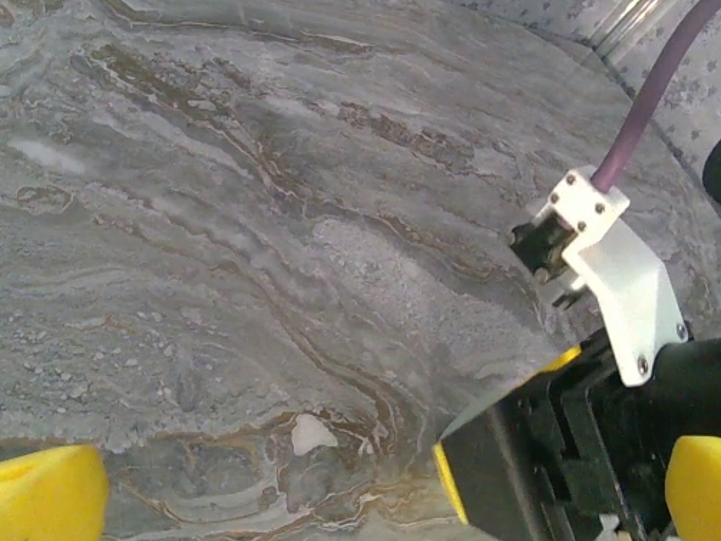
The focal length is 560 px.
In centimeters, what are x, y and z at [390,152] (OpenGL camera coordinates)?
(2.2, 8.3, -39.9)

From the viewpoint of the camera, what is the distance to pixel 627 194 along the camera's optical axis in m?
0.55

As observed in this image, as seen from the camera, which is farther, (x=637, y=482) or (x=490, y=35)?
(x=490, y=35)

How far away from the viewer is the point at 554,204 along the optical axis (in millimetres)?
204

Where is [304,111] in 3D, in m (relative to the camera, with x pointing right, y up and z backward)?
(-0.037, 0.107, -0.378)

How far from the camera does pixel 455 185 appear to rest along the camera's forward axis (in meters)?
0.41

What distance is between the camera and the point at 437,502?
0.864 ft

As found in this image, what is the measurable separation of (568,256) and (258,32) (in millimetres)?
304

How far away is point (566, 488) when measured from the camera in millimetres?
201

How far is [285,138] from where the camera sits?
0.35 m

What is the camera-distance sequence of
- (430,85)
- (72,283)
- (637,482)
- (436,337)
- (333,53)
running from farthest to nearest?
(430,85)
(333,53)
(436,337)
(72,283)
(637,482)

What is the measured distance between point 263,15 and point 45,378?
0.31m

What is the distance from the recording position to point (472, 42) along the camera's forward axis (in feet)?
1.88

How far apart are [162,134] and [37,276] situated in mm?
110

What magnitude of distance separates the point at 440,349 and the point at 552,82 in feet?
1.41

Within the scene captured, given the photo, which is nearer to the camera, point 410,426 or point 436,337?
point 410,426

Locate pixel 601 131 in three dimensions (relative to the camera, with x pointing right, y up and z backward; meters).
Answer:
(0.264, 0.153, -0.606)

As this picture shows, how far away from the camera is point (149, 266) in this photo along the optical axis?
262mm

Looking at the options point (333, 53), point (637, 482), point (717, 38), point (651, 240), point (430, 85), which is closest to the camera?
point (637, 482)

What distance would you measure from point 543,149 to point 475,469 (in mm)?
373

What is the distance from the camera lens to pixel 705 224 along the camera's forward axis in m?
0.60

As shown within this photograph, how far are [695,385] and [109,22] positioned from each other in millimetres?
357

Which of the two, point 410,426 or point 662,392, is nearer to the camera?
point 662,392
